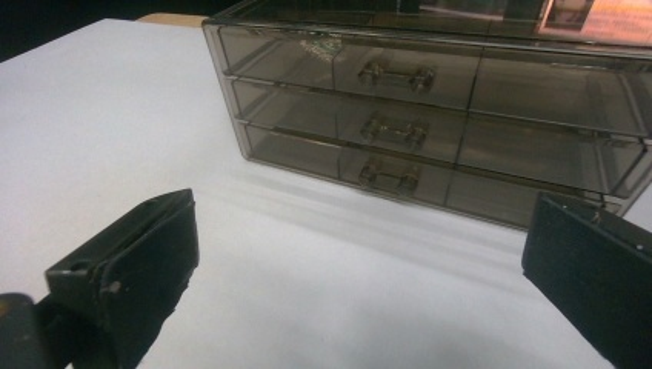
**Could you estimate how far pixel column 591, row 159 is from the camera? Reply in plain English.**
Close to 15cm.

**Is it the case that pixel column 82, row 68 is closer to the camera than pixel column 635, row 234?**
no

**how far away is pixel column 591, row 159 from pixel column 488, row 93
Reply in plain English.**
About 6cm apart.

**Camera distance of pixel column 383, row 86? Reply in plain English.**
Pixel column 383, row 86 sits about 17cm away.

**If I drew a straight line from pixel column 143, row 300 to pixel column 635, row 234, how long would it be? Reply in plain English.**
It comes to 10cm.

**Which is the closer of the two, pixel column 143, row 300 or pixel column 488, row 93? Reply in plain English.**
That would be pixel column 143, row 300.

